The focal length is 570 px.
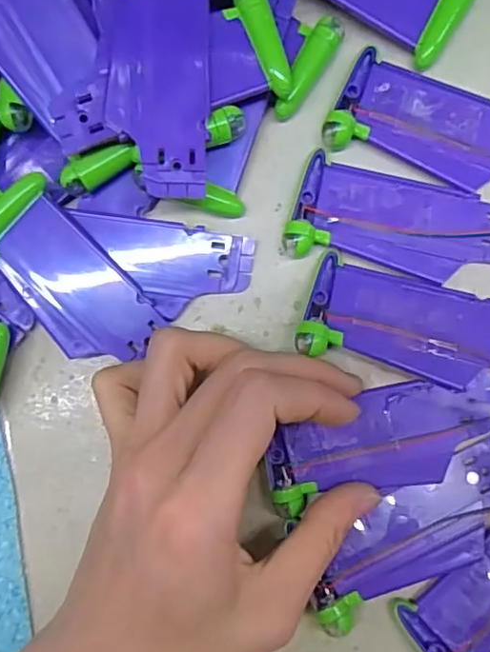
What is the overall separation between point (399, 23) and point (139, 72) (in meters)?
0.106

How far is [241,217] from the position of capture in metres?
0.235

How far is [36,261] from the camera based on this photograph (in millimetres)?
223

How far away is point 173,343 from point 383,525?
0.106 metres

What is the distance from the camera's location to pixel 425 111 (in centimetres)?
23.0

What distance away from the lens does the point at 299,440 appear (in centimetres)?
22.0

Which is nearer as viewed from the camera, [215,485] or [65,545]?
[215,485]

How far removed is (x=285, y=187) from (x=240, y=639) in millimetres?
167

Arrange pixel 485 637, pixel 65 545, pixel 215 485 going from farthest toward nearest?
pixel 65 545 > pixel 485 637 > pixel 215 485

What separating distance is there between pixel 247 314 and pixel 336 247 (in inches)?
1.75

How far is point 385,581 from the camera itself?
0.214m

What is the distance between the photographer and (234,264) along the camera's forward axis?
0.758 ft

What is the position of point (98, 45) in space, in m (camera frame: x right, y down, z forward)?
(-0.055, -0.106, 0.216)

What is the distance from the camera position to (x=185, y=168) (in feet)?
0.696

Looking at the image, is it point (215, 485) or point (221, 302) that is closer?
point (215, 485)

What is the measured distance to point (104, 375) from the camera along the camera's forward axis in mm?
213

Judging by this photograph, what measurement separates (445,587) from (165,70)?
0.717 feet

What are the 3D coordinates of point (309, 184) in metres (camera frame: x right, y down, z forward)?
(0.026, -0.057, 0.231)

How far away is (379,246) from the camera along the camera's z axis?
0.737ft

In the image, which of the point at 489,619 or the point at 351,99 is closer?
the point at 489,619

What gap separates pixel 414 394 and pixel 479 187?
3.41 inches

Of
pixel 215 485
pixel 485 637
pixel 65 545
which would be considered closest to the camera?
pixel 215 485

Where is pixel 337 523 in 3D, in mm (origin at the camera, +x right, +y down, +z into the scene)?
(33, 70, 200)
